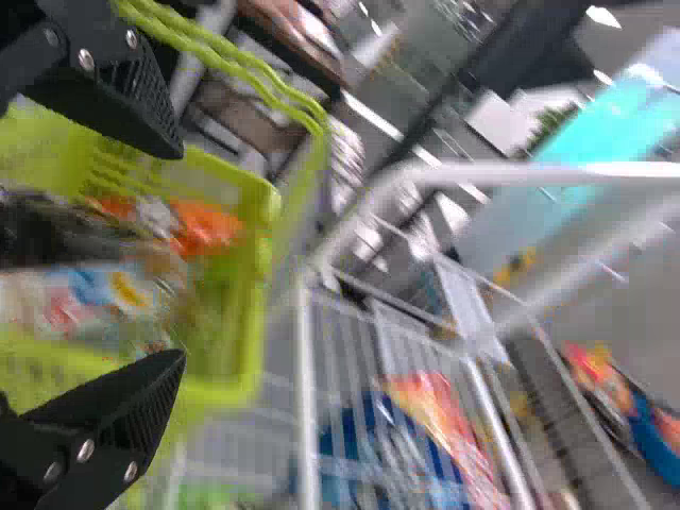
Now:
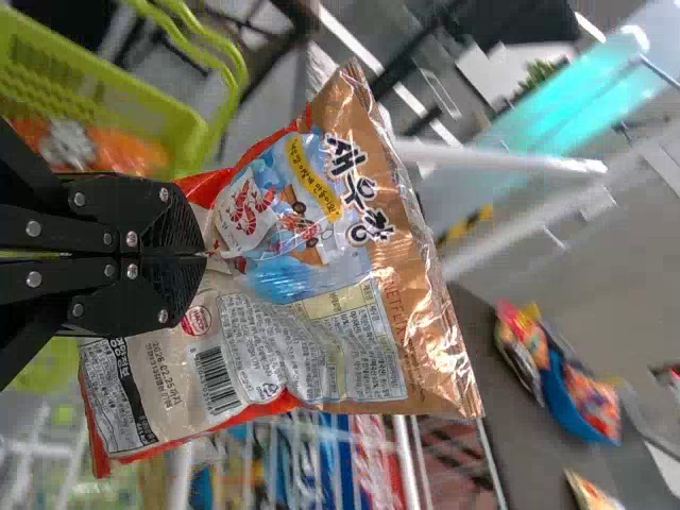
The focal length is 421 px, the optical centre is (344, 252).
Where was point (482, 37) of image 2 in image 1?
[502, 85]
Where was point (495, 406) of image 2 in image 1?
[587, 459]
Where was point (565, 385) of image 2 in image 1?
[658, 430]
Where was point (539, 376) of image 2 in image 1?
[628, 424]
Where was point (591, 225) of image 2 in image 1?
[645, 257]
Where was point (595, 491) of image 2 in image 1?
out of view
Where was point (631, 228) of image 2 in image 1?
out of view
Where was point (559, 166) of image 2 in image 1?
[651, 173]
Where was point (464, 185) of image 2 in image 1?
[501, 231]
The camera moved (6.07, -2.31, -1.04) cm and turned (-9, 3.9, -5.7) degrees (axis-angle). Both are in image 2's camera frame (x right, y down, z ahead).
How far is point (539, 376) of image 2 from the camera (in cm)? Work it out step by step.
Match in image 1: (628, 424)
Lens distortion: small
With the camera's turn undone = (628, 424) rotated by (9, -3.9, 5.7) degrees = (561, 369)
Parallax in x = 561 - 539 = 22 px
Pixels from centre = 561 - 344 = 217 px
Depth = (focal length * move right - pixels from centre * move ahead) / parallax = (421 * 6.07 - 217 * (-1.04)) / 22 = (2555.47 - (-225.68)) / 22 = 2781.15 / 22 = 126.4 cm
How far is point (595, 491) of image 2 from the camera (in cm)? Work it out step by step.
Match in image 1: out of view, so can't triangulate
Estimated depth: about 109.2 cm
